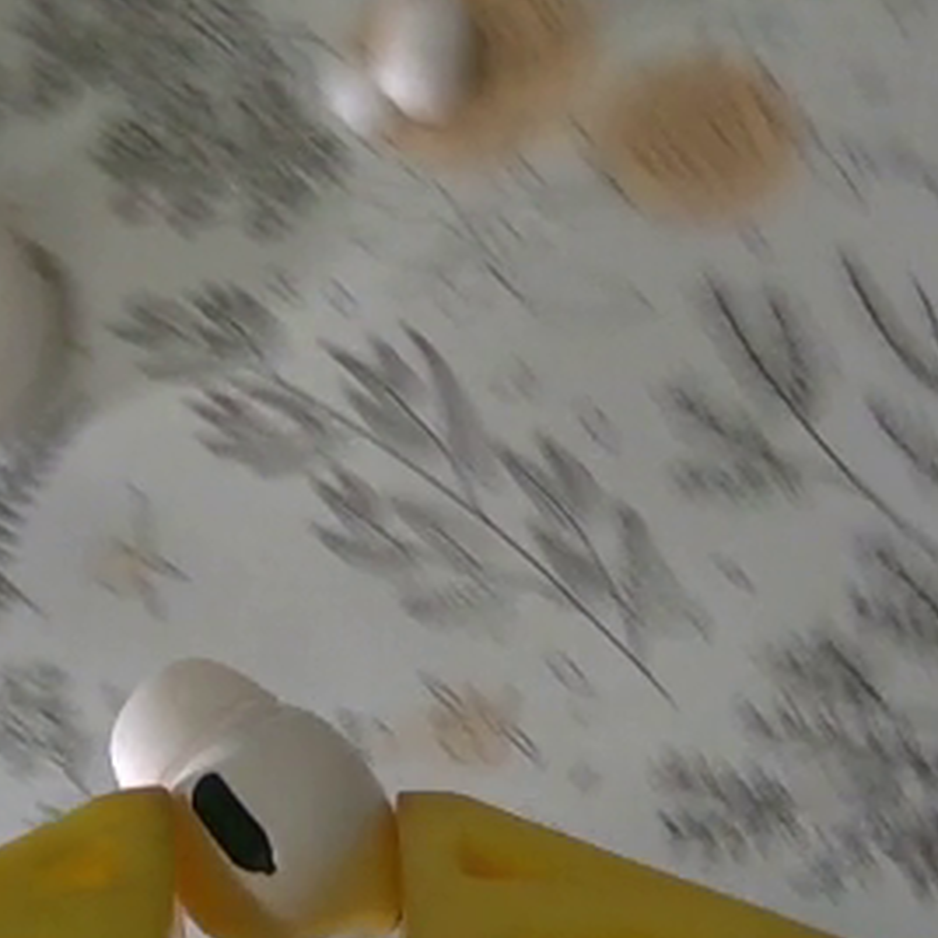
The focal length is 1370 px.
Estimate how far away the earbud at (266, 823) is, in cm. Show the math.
Real span ≈ 1.3 cm
Edges: (178, 851), (382, 787)
Apparent span = sqrt((382 - 178)^2 + (851 - 787)^2) = 214 px
Distance = focal length * real span / apparent span = 1370 * 1.3 / 214 = 8.3 cm
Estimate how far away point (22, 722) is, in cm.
22.6
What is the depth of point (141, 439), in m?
0.23
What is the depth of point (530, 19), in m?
0.23
